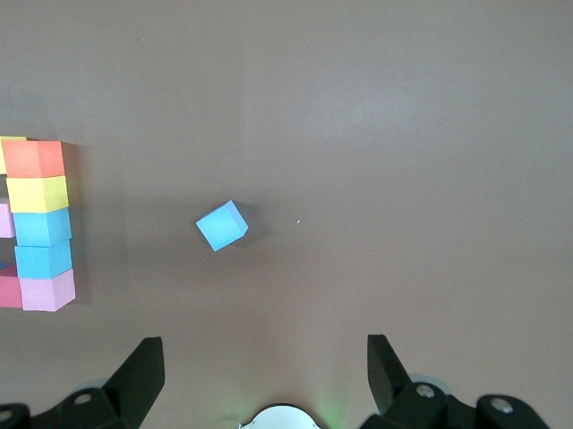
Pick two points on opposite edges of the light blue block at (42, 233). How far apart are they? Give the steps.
True size: about 5.9 cm
Edge pixels: (41, 213), (44, 246)
Size in the image = sqrt((44 - 41)^2 + (246 - 213)^2) = 33 px
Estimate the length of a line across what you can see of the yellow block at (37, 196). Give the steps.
True size: about 5.8 cm
Edge pixels: (37, 178), (38, 212)
Size in the image = sqrt((38 - 37)^2 + (212 - 178)^2) = 34 px
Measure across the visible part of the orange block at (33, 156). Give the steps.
True size: about 6.1 cm
Edge pixels: (33, 140), (33, 177)
Size in the image = 177 - 140 = 37 px
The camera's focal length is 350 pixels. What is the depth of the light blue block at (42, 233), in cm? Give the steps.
Distance = focal length * true size / size in the image = 350 * 5.9 / 33 = 62.6 cm
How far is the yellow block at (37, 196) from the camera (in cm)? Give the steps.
Distance = focal length * true size / size in the image = 350 * 5.8 / 34 = 59.7 cm
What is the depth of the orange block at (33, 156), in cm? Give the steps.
Distance = focal length * true size / size in the image = 350 * 6.1 / 37 = 57.7 cm
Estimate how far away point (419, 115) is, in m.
0.597
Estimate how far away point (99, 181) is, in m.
0.637
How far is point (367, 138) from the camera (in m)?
0.607
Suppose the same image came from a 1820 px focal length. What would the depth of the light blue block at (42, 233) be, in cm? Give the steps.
Distance = focal length * true size / size in the image = 1820 * 5.9 / 33 = 325.4 cm
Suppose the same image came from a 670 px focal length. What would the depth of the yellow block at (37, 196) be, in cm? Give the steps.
Distance = focal length * true size / size in the image = 670 * 5.8 / 34 = 114.3 cm
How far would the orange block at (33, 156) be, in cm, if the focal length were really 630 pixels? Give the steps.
Distance = focal length * true size / size in the image = 630 * 6.1 / 37 = 103.9 cm
